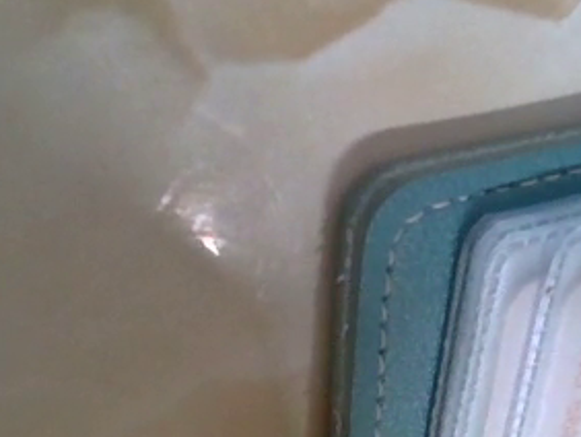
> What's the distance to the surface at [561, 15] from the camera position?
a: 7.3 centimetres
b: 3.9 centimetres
a: 7.3 centimetres
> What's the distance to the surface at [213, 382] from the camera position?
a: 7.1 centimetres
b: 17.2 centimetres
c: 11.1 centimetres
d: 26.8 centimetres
a: 7.1 centimetres
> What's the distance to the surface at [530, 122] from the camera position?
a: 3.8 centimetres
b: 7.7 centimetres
b: 7.7 centimetres
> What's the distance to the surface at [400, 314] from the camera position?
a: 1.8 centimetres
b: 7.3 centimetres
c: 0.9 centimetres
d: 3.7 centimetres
b: 7.3 centimetres
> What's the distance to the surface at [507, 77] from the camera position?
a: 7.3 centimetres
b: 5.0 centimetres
a: 7.3 centimetres
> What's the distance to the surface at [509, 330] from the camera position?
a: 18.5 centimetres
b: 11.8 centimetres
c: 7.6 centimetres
c: 7.6 centimetres
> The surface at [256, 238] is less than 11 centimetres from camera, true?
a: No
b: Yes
b: Yes
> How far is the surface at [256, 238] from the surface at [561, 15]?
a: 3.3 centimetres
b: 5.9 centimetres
a: 3.3 centimetres
